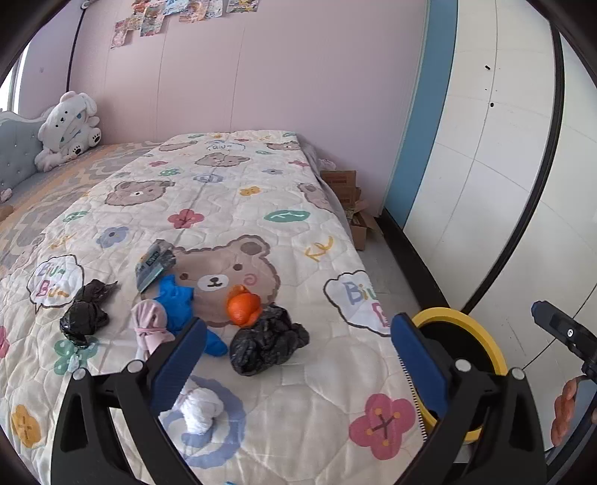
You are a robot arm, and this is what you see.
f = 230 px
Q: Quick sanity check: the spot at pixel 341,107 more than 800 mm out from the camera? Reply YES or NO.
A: YES.
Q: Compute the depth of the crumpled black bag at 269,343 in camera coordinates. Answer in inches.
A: Roughly 7.9 in.
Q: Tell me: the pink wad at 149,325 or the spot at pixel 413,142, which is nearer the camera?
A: The pink wad at 149,325.
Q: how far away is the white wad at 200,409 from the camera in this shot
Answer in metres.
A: Roughly 0.158 m.
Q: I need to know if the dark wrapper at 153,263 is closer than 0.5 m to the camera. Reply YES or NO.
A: YES.
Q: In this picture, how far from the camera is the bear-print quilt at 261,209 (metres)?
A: Roughly 0.536 m.
